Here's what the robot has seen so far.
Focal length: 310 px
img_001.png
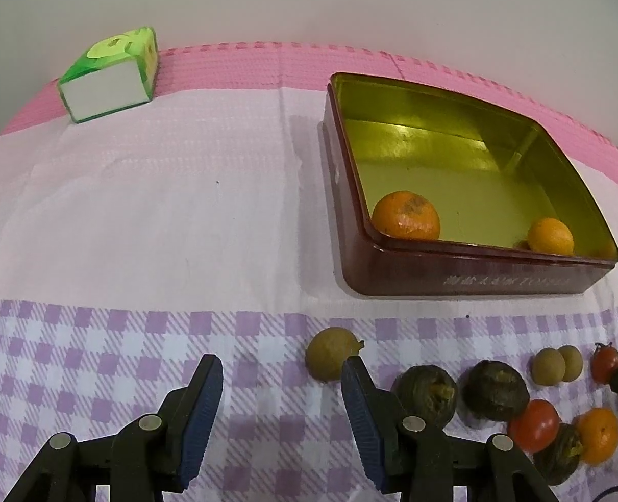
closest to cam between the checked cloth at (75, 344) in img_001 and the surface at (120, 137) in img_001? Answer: The checked cloth at (75, 344) in img_001
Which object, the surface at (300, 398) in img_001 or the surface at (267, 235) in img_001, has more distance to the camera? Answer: The surface at (267, 235) in img_001
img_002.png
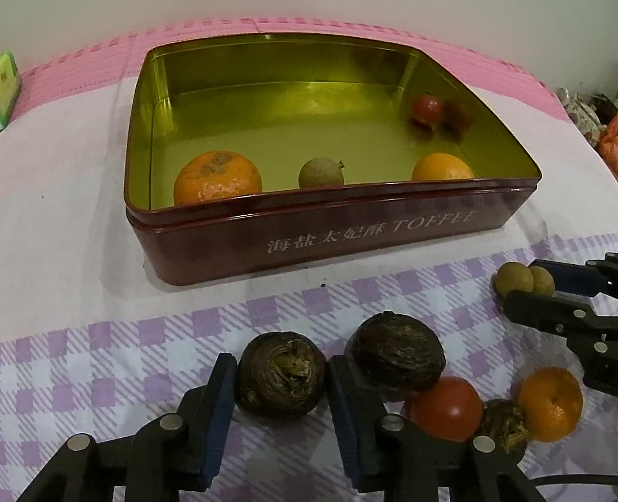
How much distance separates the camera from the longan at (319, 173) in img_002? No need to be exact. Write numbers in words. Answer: Sixteen centimetres
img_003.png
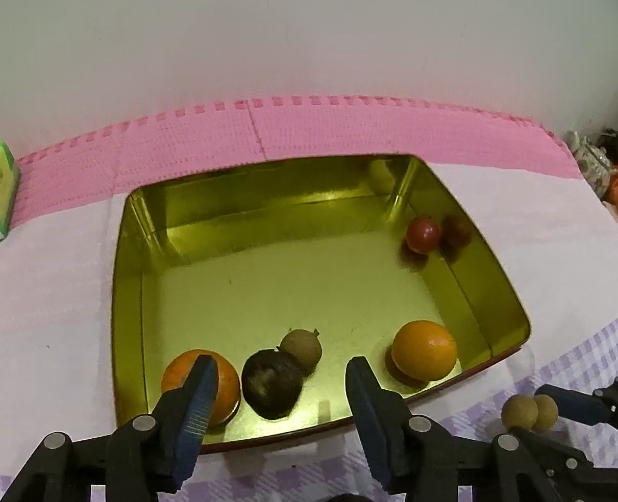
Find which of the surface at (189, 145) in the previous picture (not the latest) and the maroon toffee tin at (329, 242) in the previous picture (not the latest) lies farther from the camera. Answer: The surface at (189, 145) in the previous picture (not the latest)
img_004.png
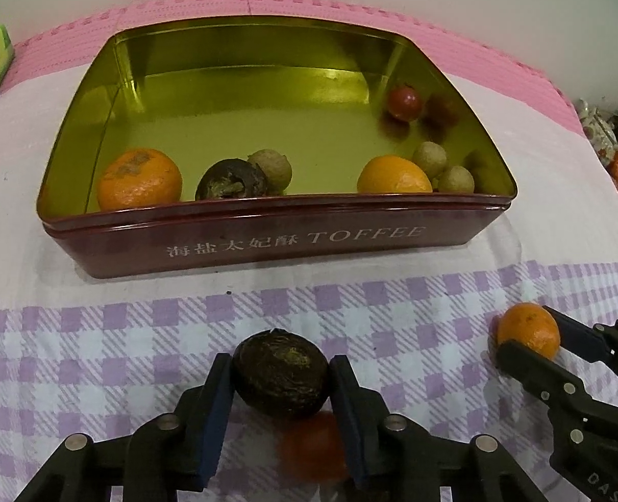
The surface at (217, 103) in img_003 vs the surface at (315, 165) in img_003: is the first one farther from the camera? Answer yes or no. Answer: Yes
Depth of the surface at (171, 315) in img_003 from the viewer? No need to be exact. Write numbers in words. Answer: Nineteen centimetres
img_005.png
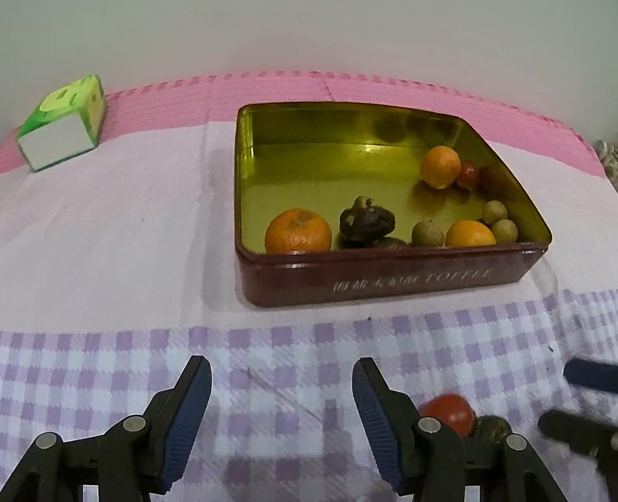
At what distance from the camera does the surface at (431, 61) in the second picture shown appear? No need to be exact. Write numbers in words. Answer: Twenty-three centimetres
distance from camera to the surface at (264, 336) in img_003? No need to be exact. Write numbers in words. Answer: Nineteen centimetres
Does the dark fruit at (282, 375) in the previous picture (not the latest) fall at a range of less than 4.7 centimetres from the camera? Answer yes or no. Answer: No
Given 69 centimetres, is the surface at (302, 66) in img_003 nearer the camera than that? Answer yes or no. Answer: Yes
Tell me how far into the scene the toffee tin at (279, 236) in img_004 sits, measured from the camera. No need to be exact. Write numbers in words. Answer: Thirteen centimetres
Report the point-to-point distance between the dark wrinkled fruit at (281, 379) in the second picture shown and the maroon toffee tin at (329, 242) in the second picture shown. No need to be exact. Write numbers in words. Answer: Seven centimetres
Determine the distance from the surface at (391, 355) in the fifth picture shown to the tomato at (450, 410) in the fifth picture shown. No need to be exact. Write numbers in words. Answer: Five centimetres
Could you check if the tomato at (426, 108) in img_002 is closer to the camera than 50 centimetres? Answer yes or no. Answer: Yes
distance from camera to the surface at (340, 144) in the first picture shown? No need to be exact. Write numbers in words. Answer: Eighteen centimetres
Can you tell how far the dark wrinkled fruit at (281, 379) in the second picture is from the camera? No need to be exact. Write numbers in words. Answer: Ten centimetres
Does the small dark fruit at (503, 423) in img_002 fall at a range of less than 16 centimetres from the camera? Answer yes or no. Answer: Yes
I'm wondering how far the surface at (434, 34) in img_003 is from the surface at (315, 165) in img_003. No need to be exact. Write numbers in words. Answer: Thirty-four centimetres
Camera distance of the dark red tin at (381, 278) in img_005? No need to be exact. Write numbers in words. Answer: Eighteen centimetres
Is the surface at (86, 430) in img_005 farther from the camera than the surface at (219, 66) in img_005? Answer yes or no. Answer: No
